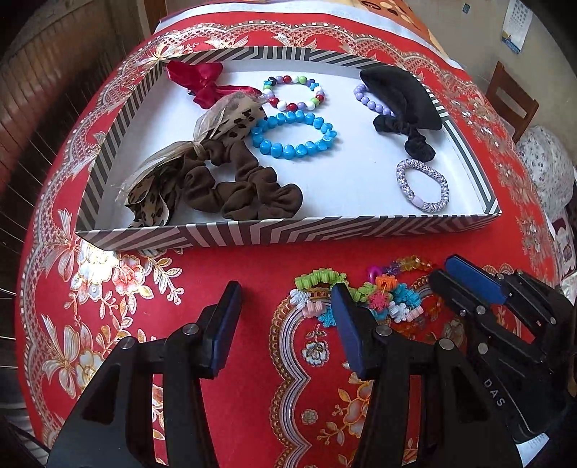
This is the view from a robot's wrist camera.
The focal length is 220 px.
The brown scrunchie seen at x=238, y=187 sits 13.0 centimeters from the camera.
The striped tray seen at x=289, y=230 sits 11.4 centimeters from the camera.
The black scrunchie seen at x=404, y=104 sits 17.5 centimeters from the camera.
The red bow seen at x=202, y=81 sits 16.7 centimeters from the camera.
